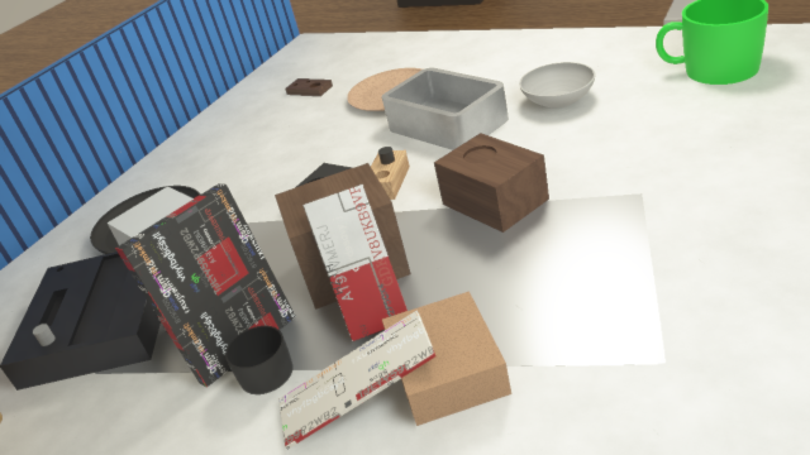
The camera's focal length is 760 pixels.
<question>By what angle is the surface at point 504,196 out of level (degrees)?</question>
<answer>89</answer>
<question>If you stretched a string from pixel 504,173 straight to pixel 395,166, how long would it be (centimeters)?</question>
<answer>17.1</answer>
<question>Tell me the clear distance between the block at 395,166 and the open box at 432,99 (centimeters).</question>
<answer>5.5</answer>
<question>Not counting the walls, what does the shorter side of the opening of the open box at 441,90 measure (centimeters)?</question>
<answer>8.3</answer>
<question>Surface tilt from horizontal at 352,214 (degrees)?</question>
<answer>55</answer>
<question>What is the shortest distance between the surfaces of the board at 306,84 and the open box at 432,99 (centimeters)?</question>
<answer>18.6</answer>
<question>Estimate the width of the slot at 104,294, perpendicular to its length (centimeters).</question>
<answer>3.9</answer>
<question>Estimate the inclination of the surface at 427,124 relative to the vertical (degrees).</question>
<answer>0</answer>
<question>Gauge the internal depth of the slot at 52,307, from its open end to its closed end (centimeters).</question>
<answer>0.9</answer>
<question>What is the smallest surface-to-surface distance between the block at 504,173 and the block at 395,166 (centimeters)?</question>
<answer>6.3</answer>
